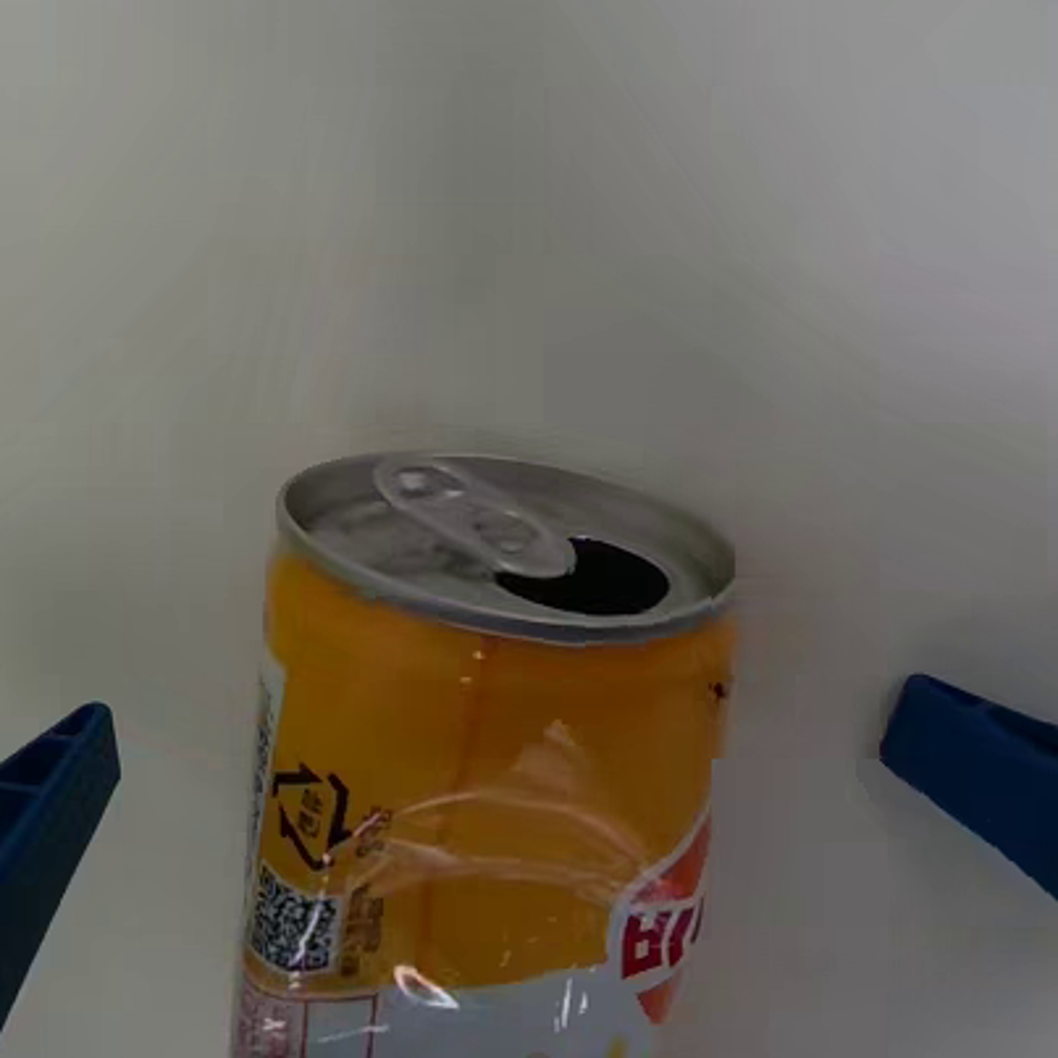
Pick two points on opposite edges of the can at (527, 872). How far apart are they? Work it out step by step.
Real span ~ 5.0 cm
Opposite edges: (249, 851), (702, 886)
Span in pixels = sqrt((702 - 249)**2 + (886 - 851)**2) = 454 px
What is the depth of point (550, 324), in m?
0.137
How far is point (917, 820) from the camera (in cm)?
13.1
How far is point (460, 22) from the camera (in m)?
0.135
